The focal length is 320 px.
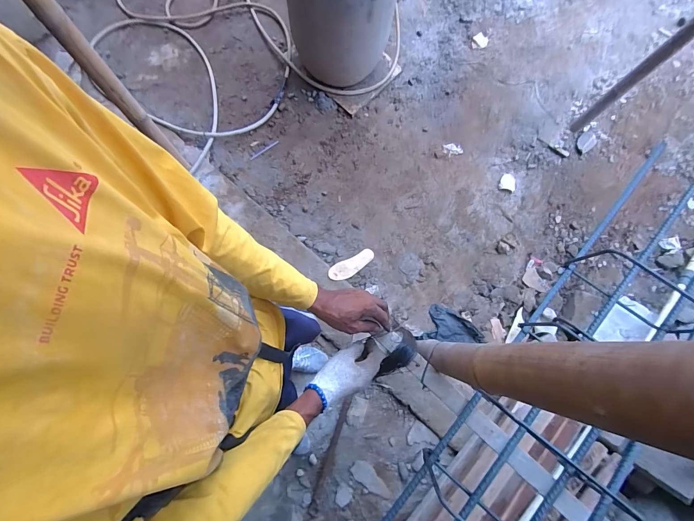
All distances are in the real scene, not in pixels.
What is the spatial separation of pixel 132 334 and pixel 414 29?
2603 mm

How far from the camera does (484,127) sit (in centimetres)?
188.0

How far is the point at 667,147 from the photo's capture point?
1.957 m

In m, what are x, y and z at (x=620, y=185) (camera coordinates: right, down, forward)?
(1.592, -0.433, 1.879)

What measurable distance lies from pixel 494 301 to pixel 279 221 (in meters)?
1.227

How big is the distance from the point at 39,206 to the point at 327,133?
6.149ft

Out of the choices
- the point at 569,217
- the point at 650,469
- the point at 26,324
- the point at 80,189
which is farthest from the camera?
the point at 569,217

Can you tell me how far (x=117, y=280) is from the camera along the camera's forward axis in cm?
23.3

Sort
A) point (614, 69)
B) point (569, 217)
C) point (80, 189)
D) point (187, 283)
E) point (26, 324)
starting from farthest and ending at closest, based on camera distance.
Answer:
point (614, 69), point (569, 217), point (187, 283), point (80, 189), point (26, 324)

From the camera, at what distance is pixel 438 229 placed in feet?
5.716

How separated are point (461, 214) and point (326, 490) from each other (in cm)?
148.9

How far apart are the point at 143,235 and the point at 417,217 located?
161.6 cm

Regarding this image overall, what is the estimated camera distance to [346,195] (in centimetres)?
178.7

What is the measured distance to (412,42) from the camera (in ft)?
7.014

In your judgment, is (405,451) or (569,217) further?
(569,217)

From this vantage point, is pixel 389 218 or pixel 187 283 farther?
pixel 389 218

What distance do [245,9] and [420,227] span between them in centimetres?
199.7

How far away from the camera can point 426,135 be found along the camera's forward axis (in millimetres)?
1925

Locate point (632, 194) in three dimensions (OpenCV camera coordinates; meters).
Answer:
(1.691, -0.387, 1.906)

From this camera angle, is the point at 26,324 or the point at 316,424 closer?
the point at 26,324

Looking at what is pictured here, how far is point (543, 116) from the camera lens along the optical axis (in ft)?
6.267

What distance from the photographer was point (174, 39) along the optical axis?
89.18 inches

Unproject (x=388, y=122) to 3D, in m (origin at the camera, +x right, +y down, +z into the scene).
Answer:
(0.249, -0.820, 1.950)
